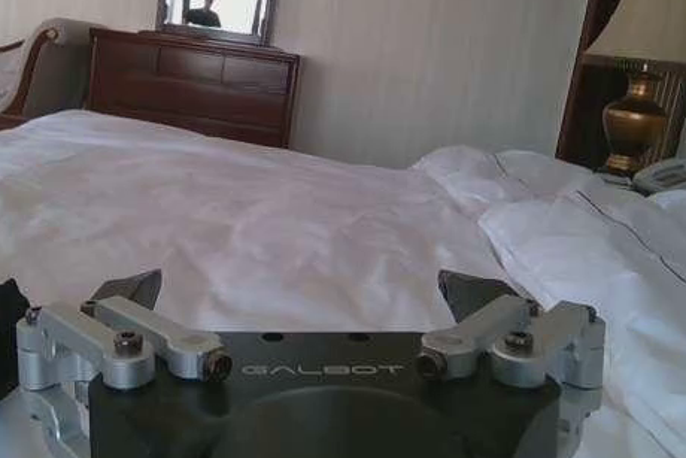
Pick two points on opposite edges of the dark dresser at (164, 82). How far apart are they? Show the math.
Real size ≈ 112.0 cm
Edge pixels: (92, 72), (293, 100)
Size in the image = √((293 - 92)² + (100 - 72)²) = 203 px
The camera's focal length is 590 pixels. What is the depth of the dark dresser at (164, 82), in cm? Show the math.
Distance from the camera = focal length × real size / size in the image = 590 × 112.0 / 203 = 325.5 cm
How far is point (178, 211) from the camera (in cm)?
91.0
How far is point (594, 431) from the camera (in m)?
0.457
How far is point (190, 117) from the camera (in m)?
3.188
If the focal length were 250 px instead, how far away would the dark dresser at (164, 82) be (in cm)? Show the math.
Distance from the camera = focal length × real size / size in the image = 250 × 112.0 / 203 = 137.9 cm
